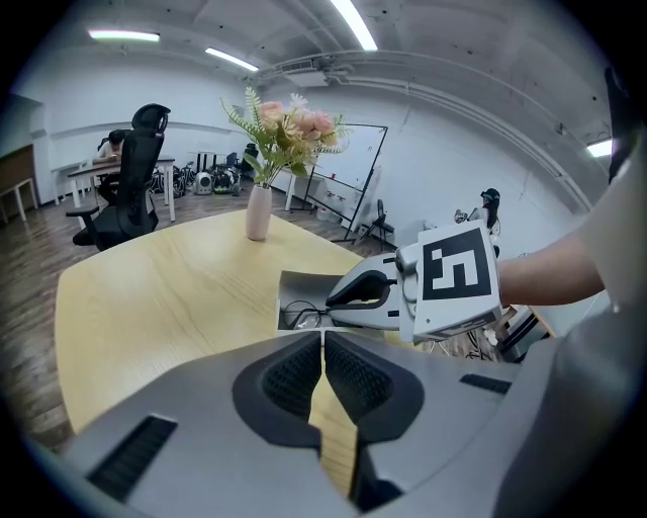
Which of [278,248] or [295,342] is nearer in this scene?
[295,342]

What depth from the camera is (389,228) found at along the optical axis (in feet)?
10.039

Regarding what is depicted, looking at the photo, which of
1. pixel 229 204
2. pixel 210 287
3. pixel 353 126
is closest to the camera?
pixel 210 287

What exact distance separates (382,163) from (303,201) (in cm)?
194.7

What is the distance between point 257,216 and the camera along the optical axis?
340 mm

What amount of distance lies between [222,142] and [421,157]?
5482mm

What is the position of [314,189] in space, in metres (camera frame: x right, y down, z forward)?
(-0.210, -1.621, 3.542)

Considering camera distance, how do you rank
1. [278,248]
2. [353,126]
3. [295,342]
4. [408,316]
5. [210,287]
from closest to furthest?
[295,342] < [408,316] < [210,287] < [278,248] < [353,126]

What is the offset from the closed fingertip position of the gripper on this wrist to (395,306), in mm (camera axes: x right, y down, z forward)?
(71, 1, 45)

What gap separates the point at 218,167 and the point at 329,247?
4381mm

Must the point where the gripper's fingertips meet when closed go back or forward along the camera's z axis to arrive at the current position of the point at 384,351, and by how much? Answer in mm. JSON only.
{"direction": "back", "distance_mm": 37}

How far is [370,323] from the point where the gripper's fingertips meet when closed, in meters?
0.078

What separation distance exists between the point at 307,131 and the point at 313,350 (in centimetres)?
30.7

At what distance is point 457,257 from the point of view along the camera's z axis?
3.84 inches

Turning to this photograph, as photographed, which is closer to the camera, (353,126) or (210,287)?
(210,287)

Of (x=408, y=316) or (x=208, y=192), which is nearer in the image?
(x=408, y=316)

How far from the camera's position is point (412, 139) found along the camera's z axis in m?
2.475

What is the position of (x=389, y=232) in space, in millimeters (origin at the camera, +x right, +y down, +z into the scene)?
(1393, -516, 3075)

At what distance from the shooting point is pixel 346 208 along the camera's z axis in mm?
3334

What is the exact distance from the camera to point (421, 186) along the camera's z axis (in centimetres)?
266.3

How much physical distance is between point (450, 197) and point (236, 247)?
3606 mm

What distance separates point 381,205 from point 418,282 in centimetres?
327.1

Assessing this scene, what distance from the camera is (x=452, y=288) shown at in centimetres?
9.3

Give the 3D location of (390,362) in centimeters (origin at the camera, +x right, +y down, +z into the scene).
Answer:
(3.3, 5.2, 6.3)

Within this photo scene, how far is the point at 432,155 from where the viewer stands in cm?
238.6

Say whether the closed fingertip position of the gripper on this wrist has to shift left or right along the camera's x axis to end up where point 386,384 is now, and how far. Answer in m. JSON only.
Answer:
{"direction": "right", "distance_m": 0.020}

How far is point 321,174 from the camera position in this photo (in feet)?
8.758
